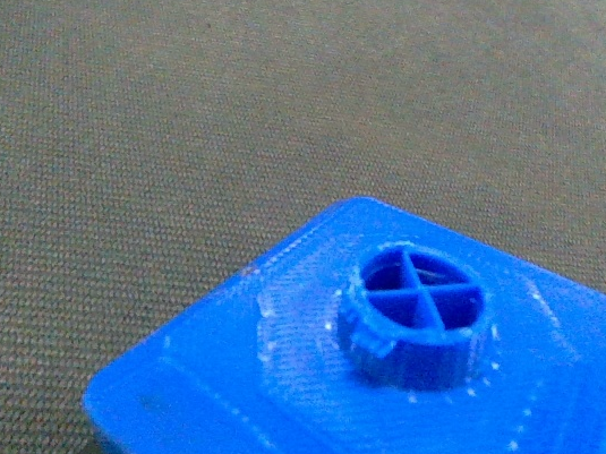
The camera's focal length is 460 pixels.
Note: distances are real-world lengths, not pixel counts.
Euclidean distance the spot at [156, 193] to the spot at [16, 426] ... 7.8 centimetres
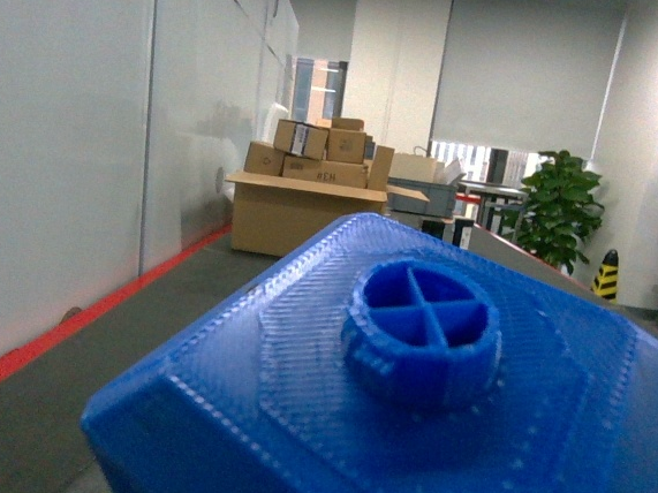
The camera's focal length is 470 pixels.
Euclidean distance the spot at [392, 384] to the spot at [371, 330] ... 0.9 centimetres
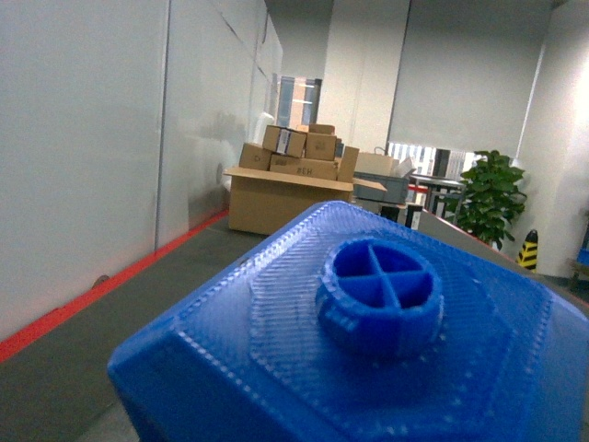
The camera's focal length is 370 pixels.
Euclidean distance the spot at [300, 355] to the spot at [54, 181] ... 77.1 centimetres
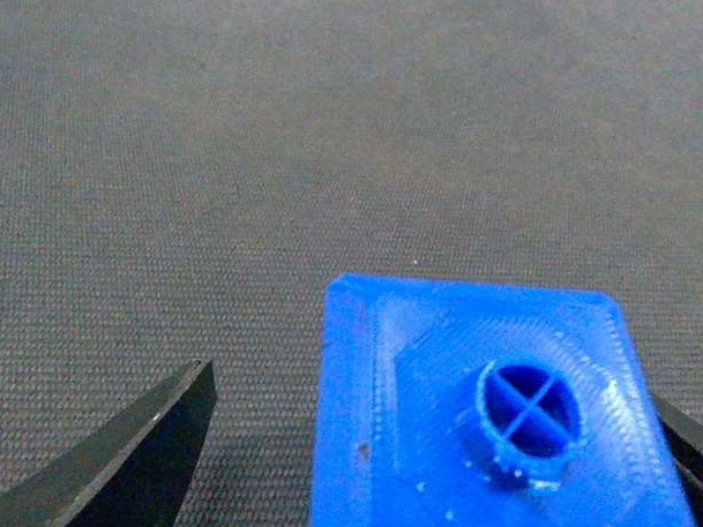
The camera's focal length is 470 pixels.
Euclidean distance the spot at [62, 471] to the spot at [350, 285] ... 5.0 centimetres
